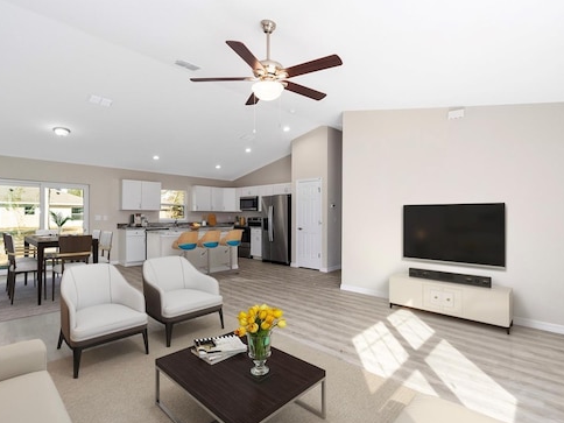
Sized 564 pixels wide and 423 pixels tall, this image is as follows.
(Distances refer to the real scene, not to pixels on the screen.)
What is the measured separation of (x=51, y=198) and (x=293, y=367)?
697cm

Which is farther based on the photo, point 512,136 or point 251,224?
point 251,224

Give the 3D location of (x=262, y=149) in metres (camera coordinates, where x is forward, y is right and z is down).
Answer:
(7.84, -0.50, -1.57)

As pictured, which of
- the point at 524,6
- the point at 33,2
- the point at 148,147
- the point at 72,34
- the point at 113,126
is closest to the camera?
the point at 524,6

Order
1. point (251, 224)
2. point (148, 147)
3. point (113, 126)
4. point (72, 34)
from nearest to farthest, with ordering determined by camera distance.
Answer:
1. point (72, 34)
2. point (113, 126)
3. point (148, 147)
4. point (251, 224)

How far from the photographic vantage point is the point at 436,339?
10.6 ft

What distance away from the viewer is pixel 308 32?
298 centimetres

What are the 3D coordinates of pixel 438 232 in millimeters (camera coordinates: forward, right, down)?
(4209, 2107, 288)

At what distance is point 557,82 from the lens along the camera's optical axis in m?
3.24

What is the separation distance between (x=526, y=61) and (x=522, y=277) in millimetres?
2362

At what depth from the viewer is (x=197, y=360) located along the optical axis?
6.70ft

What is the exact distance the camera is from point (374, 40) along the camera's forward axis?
3.04 metres

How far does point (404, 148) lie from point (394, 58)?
1495mm

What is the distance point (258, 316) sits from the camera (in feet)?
5.93

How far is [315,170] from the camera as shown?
22.8 ft

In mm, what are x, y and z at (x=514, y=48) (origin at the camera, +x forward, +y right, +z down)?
(2879, 2089, -1467)

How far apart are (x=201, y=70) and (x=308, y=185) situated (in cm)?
369

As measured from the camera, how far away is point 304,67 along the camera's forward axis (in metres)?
2.53

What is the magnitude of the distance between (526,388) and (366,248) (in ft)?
8.78

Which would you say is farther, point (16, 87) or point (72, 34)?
point (16, 87)

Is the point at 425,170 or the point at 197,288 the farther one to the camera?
the point at 425,170

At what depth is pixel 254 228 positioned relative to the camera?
8.60 meters

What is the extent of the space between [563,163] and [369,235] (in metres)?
2.36
